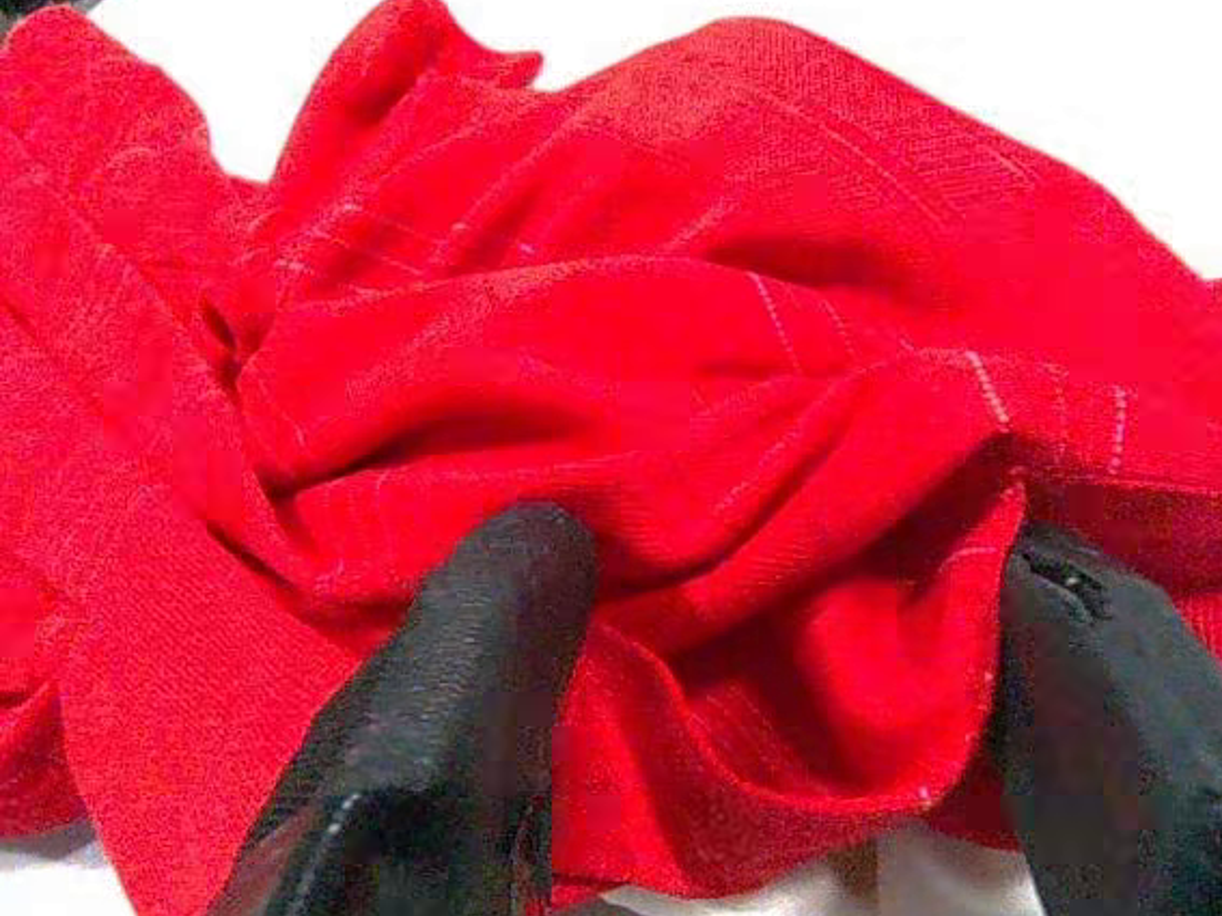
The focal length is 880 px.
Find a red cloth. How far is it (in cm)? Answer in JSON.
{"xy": [729, 300], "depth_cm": 10.6}
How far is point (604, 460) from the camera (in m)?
0.103
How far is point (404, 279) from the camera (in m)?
0.137
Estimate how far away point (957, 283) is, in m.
0.110
